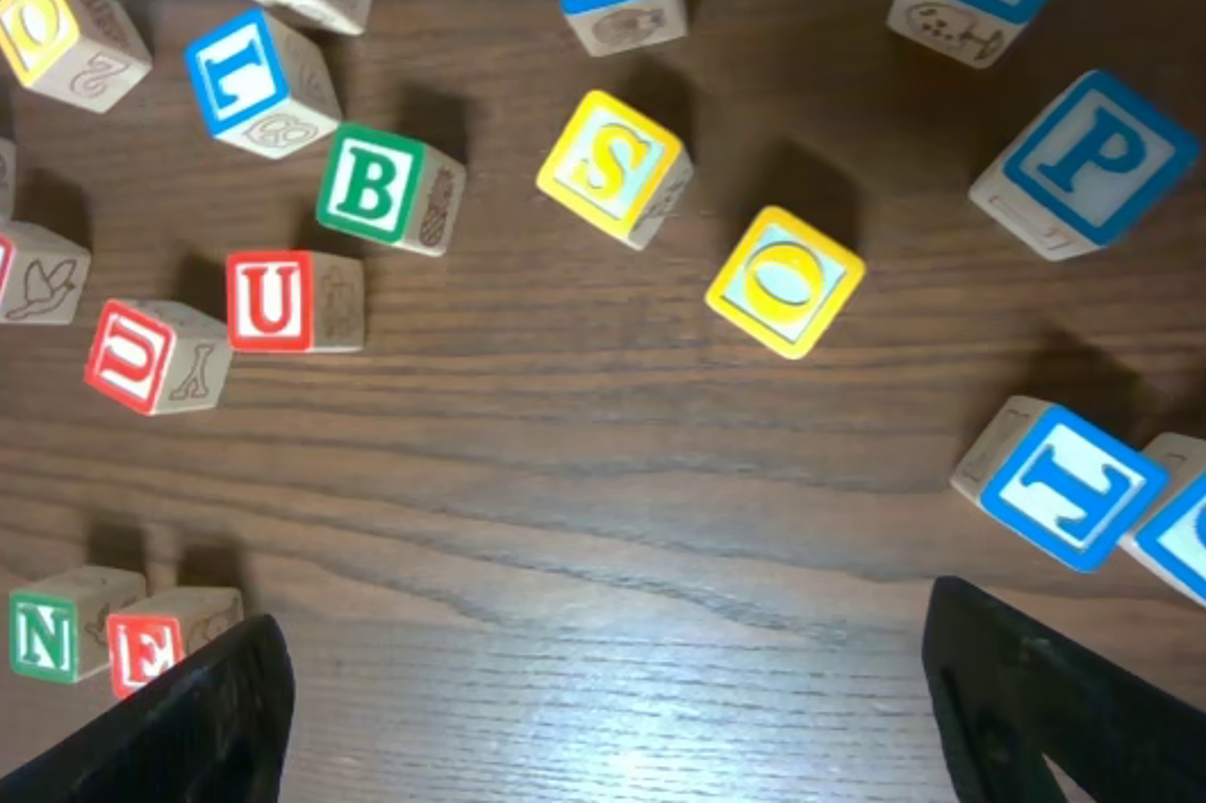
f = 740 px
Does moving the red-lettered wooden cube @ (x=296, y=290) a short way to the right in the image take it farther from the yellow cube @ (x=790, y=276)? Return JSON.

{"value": "no"}

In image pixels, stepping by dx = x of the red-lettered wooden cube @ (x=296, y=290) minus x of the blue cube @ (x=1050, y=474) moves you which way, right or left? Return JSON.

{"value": "left"}

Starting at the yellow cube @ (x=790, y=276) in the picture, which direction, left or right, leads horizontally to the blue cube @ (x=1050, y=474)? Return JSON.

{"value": "right"}

